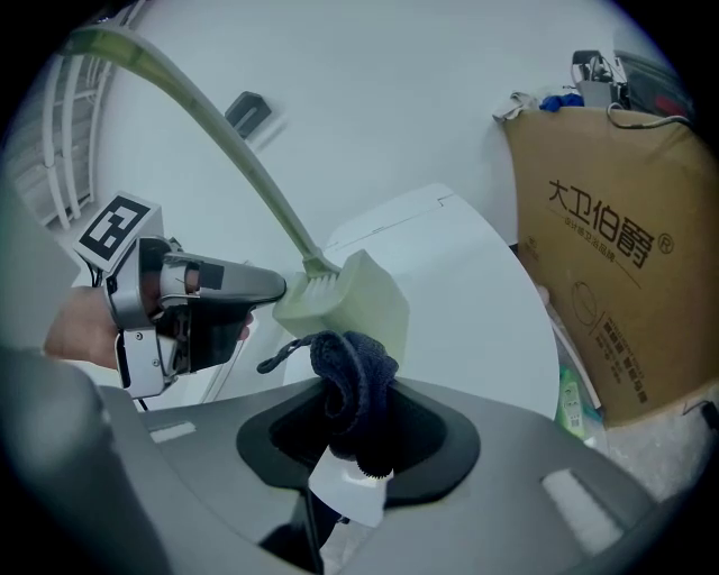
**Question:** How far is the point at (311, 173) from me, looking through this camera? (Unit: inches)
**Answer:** 22.4 in.

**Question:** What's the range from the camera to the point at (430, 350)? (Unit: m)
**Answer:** 0.168 m.

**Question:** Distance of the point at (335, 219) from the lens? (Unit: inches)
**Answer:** 27.4 in.

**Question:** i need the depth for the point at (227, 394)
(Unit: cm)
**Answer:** 46.1 cm.

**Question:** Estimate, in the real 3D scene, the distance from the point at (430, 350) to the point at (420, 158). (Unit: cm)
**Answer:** 63.4 cm.

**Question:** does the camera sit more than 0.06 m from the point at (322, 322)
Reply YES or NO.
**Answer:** YES.

